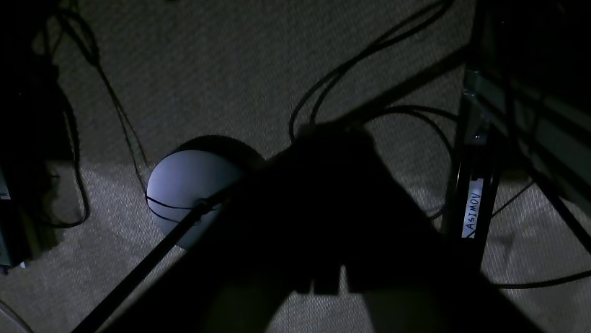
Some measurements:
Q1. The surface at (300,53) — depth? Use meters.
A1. 0.675 meters.

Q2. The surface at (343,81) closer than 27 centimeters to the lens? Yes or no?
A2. No.

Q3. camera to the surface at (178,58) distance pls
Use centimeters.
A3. 72.6 centimeters.

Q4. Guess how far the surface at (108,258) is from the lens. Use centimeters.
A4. 95.1 centimeters.

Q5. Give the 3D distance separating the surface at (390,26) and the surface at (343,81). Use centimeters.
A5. 11.8 centimeters.

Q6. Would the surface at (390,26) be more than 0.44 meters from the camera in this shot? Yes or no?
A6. Yes.

